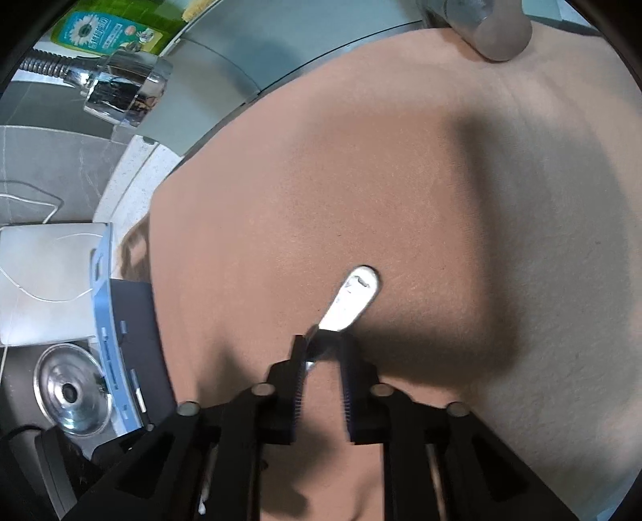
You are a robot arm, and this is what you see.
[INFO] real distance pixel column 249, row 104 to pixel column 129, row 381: 12.2 in
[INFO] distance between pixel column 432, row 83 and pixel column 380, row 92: 1.2 in
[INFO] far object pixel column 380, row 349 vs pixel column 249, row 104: pixel column 249, row 104
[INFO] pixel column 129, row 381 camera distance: 7.2 in
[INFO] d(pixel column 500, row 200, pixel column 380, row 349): 3.4 in
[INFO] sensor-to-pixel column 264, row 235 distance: 5.6 in
